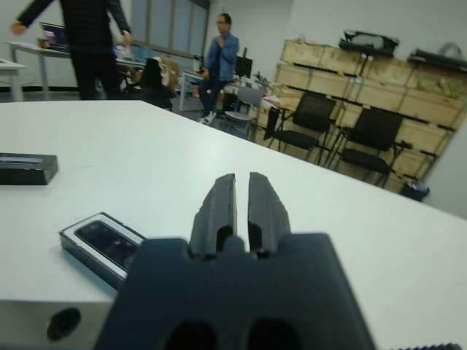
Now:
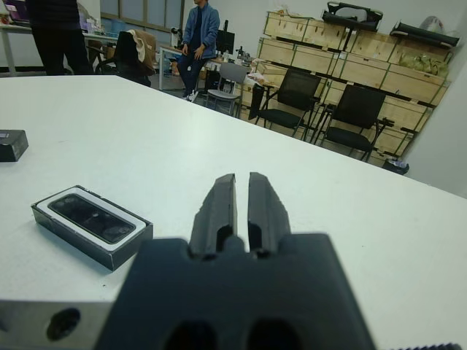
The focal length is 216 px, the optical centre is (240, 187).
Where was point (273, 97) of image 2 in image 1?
[288, 119]
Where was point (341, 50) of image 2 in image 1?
[357, 75]
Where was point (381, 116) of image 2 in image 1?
[398, 138]
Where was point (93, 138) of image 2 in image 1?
[118, 163]
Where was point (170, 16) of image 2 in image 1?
[193, 43]
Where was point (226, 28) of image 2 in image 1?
[245, 54]
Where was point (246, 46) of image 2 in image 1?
[263, 71]
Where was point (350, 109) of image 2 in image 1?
[367, 131]
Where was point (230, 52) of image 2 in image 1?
[248, 77]
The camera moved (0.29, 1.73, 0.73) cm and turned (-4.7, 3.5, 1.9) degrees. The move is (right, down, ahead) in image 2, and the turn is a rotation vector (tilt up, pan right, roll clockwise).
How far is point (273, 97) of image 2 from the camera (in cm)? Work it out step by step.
Same point in image 1: (288, 119)
Lens distortion: small
Without the rotation = (288, 119) rotated by (4.7, -3.5, -1.9) degrees = (273, 98)
Parallax in y = 98 - 97 = 1 px, too small to triangulate
Depth by eye ≈ 286.3 cm
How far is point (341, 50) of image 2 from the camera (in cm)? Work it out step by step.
Same point in image 1: (357, 75)
Lens distortion: small
Without the rotation = (357, 75) rotated by (4.7, -3.5, -1.9) degrees = (341, 52)
Parallax in y = 52 - 50 = 2 px, too small to triangulate
Depth by eye ≈ 271.4 cm
